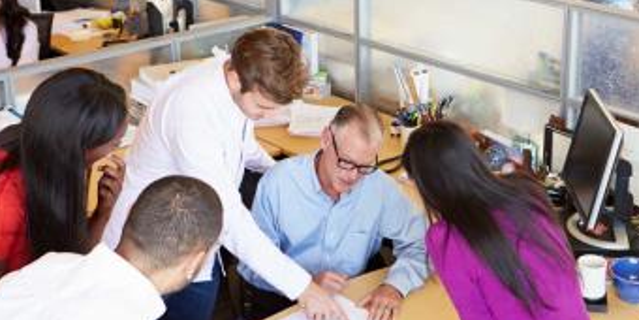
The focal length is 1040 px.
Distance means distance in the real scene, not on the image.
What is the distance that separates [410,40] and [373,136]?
1210mm

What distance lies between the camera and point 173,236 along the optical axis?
183 centimetres

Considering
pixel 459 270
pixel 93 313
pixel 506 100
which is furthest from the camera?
pixel 506 100

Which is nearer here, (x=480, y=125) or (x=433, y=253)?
(x=433, y=253)

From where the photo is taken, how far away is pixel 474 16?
3.60 metres

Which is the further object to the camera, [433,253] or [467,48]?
[467,48]

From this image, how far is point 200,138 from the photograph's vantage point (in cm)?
270

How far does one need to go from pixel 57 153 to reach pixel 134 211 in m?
0.39

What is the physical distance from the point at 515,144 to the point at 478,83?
28 centimetres

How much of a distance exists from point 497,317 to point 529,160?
1.36 m

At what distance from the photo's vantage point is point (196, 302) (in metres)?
3.00

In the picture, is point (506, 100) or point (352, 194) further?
point (506, 100)

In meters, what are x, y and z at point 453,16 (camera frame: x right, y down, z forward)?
(0.48, -0.51, 3.68)

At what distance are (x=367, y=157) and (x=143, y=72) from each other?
1.57 meters

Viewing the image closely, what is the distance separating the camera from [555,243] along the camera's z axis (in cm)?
214

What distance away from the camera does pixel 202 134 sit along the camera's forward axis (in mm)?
2699

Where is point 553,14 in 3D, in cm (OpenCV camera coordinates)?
(75, -47, 328)

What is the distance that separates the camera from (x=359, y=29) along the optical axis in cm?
412

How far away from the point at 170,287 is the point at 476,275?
65 cm

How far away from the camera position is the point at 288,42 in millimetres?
2739

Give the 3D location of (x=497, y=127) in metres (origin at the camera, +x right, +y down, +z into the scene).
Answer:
(0.63, -0.12, 3.66)

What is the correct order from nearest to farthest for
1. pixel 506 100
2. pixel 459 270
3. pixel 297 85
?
pixel 459 270 → pixel 297 85 → pixel 506 100

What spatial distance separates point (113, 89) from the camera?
2293mm
